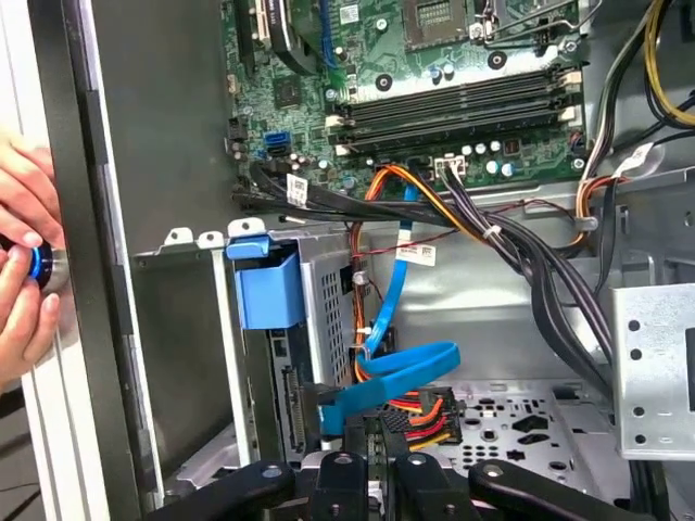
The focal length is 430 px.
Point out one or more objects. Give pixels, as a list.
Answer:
- black cables (521, 261)
- flat blue data cable (395, 375)

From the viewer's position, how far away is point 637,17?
26.3cm

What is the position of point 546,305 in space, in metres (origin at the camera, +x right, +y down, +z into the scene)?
(0.093, 0.019, 0.198)

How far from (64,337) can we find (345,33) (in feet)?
1.274

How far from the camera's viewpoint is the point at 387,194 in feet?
0.959

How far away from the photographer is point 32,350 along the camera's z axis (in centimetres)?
39.6

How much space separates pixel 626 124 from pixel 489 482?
0.261m

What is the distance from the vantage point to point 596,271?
0.756 feet

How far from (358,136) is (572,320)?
18.0 centimetres

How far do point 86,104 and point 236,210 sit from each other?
14.7 cm

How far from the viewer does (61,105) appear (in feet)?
0.603

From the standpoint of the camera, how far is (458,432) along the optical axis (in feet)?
0.603

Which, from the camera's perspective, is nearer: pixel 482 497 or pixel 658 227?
pixel 482 497

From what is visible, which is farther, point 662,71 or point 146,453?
point 662,71

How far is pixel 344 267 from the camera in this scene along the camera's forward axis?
250 mm

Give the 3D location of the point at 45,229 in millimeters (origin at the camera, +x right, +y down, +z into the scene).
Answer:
(-270, -32, 384)

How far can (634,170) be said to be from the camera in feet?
0.659

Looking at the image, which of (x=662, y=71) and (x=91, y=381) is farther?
(x=662, y=71)
